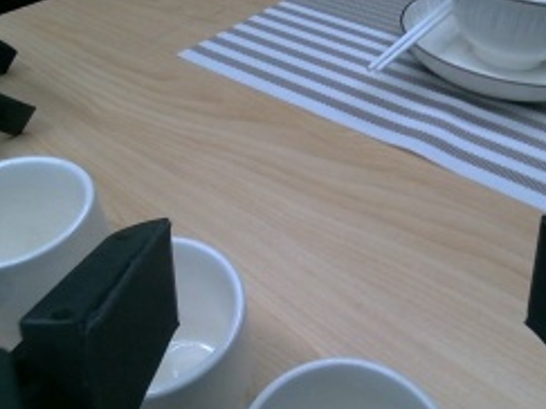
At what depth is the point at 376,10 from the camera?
19.42 inches

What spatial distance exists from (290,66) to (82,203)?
249 millimetres

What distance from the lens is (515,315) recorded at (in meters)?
0.233

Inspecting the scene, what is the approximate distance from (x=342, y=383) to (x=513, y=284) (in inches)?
5.63

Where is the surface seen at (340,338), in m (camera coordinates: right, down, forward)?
(0.032, 0.063, 0.229)

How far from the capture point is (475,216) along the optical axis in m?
0.282

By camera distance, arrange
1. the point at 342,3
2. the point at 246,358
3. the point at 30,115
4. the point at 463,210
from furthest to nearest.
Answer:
the point at 342,3
the point at 30,115
the point at 463,210
the point at 246,358

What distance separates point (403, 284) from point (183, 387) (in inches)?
5.60

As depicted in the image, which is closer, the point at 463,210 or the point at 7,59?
the point at 463,210

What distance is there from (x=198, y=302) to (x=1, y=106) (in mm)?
221

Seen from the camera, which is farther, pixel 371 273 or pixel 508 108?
pixel 508 108

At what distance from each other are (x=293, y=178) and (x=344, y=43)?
0.623 ft

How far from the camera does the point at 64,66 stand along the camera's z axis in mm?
423

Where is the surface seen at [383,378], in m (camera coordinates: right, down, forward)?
(0.033, 0.052, 0.143)

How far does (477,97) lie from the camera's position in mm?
373

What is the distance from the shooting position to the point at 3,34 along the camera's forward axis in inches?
18.31

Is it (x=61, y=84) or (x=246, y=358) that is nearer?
(x=246, y=358)

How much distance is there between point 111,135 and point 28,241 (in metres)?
0.134

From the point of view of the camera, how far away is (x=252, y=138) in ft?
1.126

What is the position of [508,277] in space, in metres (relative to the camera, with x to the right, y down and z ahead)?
(0.126, 0.039, 0.249)

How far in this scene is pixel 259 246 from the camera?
0.894 feet

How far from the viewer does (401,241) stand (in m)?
0.271

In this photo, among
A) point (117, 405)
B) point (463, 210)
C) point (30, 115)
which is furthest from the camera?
point (30, 115)
